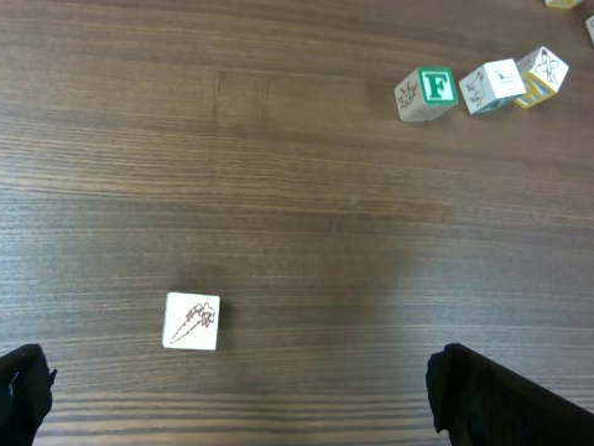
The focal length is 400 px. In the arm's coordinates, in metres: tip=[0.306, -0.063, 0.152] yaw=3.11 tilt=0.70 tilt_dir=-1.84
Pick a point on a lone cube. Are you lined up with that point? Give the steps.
Lone cube: at (192, 321)
Where the gripper would land if lowered straight down: (195, 334)
Error right in the picture ≈ -0.002 m
Error up in the picture ≈ 0.007 m
Picture right, in the arm's axes = (cos(yaw), sin(yaw)) = (cos(3.11), sin(3.11)) = (-1.000, 0.032)
Picture up, in the arm's axes = (-sin(yaw), cos(yaw)) = (-0.032, -1.000)
Move = error right × picture right + error up × picture up = -0.002 × (-1.000, 0.032) + 0.007 × (-0.032, -1.000) = (0.002, -0.007) m
Goal = tip + move = (0.306, -0.063) + (0.002, -0.007) = (0.308, -0.070) m
Distance to move = √(0.002² + (-0.007)²) = 0.007 m
Lined up (within 0.02 m)? 0.007 < 0.02, so yes
